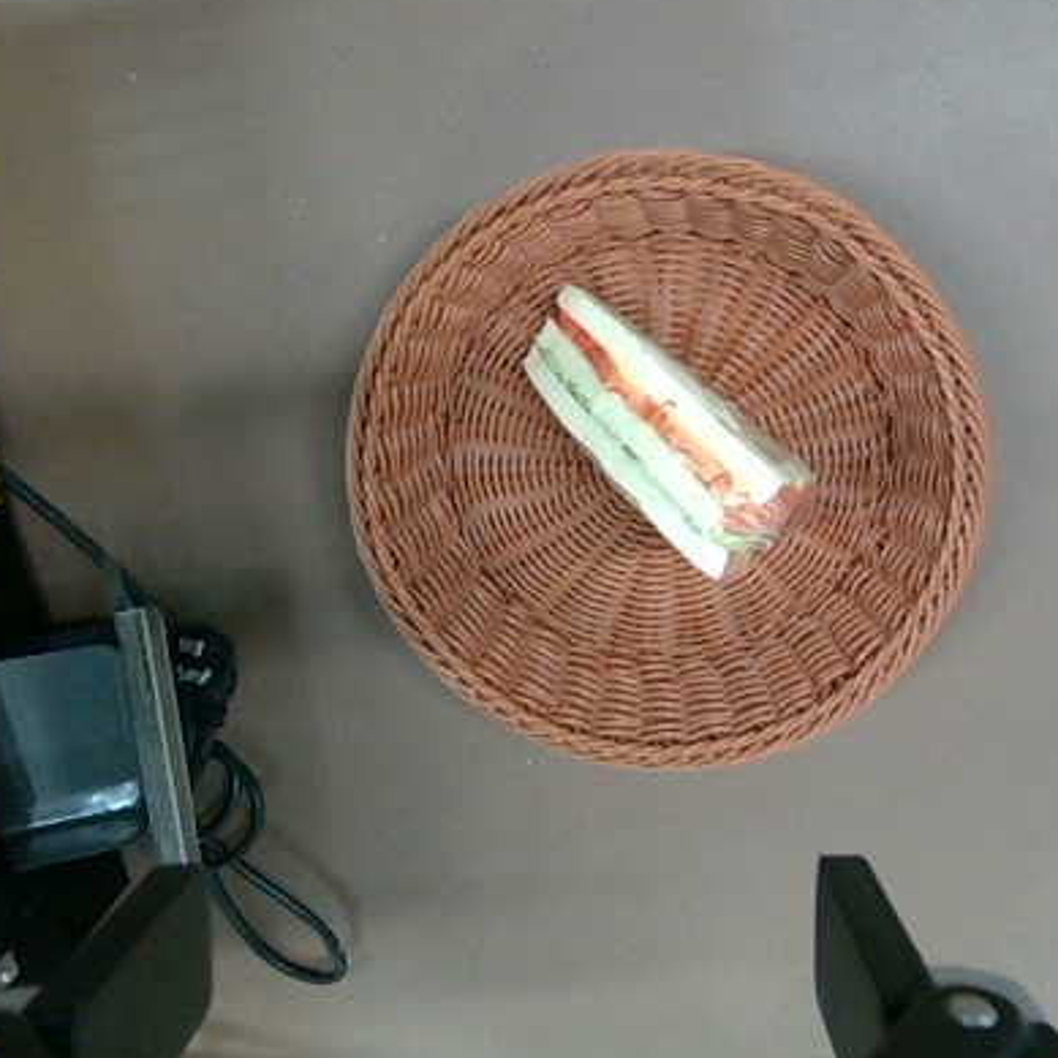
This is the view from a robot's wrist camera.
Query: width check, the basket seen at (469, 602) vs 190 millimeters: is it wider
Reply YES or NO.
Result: YES
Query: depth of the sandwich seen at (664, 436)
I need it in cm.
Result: The depth is 42.6 centimeters.
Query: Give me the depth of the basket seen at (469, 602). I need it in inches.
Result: It's 20.6 inches away.
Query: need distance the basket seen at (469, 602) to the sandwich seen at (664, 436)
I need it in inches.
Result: They're about 6.3 inches apart.
